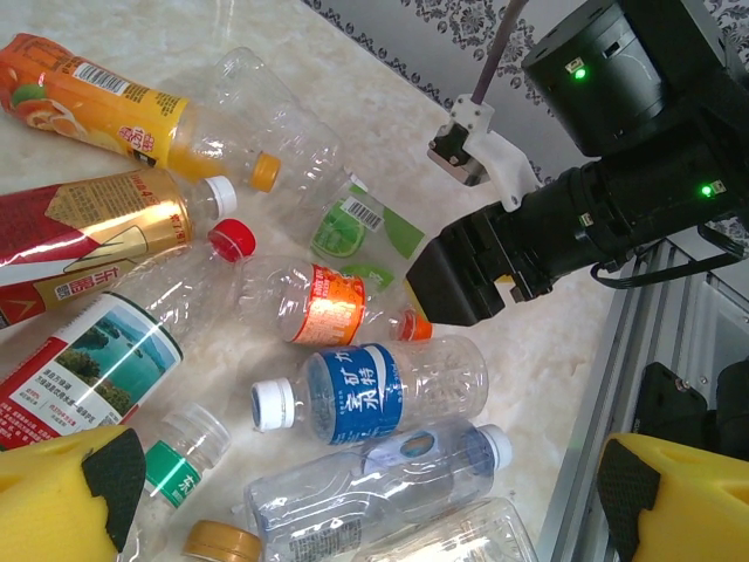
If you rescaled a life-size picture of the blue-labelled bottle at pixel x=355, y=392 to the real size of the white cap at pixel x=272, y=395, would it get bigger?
no
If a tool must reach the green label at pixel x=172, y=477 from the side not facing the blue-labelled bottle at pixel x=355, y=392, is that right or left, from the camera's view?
left
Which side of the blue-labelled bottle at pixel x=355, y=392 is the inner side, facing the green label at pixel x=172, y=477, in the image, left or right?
left
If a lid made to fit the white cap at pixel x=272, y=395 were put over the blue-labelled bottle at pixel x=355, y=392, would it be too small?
yes
